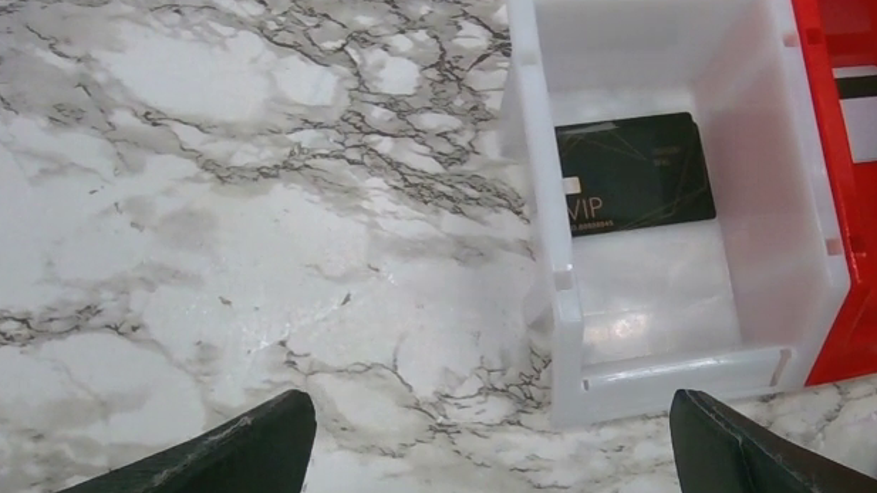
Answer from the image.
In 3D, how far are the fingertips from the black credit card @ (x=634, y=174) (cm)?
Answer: 20.5 cm.
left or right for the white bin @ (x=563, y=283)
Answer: Right.
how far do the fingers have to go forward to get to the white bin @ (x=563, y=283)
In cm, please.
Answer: 7.7 cm.
